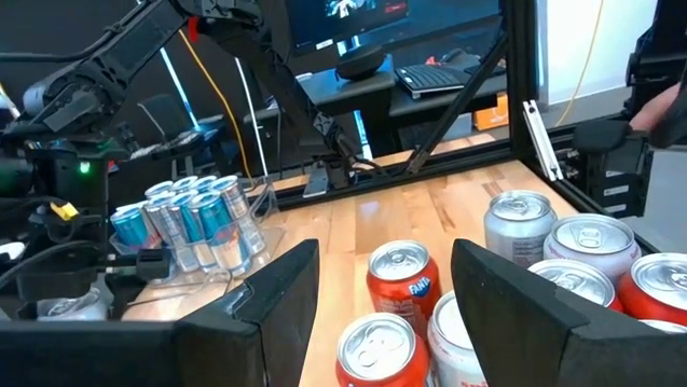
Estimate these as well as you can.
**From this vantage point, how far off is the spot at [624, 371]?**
Depth: 4.4 centimeters.

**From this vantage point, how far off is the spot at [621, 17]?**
Depth: 259.4 centimeters.

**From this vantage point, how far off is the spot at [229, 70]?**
Depth: 294.4 centimeters.

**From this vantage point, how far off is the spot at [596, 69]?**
Depth: 278.4 centimeters.

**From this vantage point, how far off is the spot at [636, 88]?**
Depth: 63.7 centimeters.

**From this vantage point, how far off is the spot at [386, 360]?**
Depth: 22.5 centimeters.

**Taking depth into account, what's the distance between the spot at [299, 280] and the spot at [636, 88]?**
Straight line: 81.5 centimeters.

